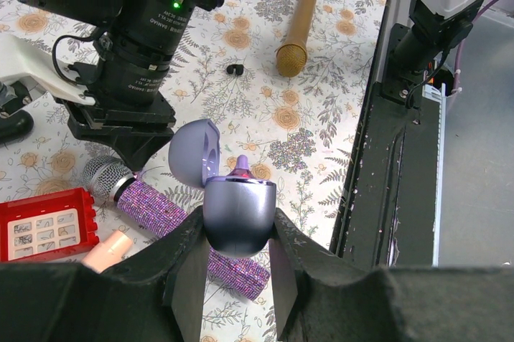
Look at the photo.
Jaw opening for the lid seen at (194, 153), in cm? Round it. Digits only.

2

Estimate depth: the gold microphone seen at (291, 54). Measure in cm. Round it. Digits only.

47

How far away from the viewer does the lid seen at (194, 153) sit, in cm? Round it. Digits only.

11

